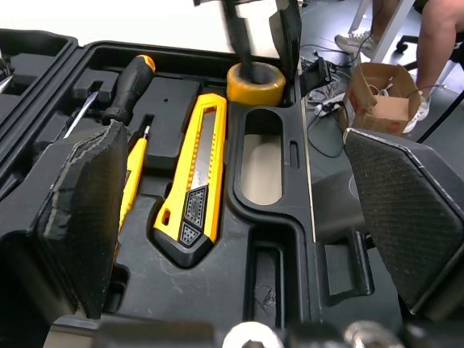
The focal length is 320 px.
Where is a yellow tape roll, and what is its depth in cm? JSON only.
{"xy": [257, 92], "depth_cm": 23.8}
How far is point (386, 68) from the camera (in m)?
1.240
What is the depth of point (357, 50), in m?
1.545
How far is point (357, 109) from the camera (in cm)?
123.1
